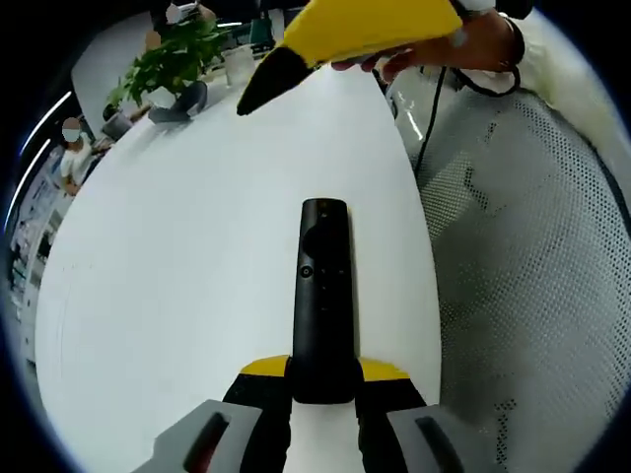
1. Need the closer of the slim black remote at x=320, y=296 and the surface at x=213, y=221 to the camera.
The slim black remote at x=320, y=296.
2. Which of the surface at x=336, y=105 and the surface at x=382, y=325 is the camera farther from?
The surface at x=336, y=105.
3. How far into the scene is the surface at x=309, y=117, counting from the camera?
27.6 centimeters.
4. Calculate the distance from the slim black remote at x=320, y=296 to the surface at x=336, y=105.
33.6 centimeters.
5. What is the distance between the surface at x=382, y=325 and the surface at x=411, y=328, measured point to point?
2.2 centimeters.
